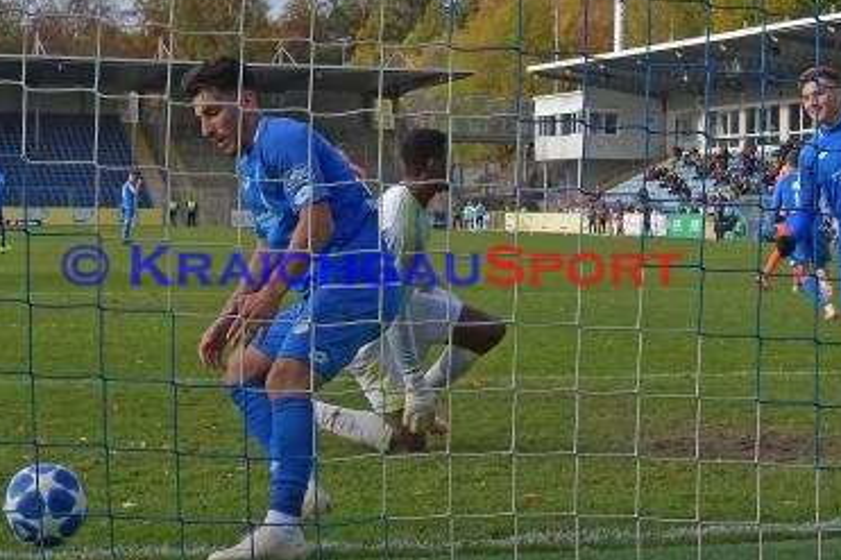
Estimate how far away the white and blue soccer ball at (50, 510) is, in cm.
562.9
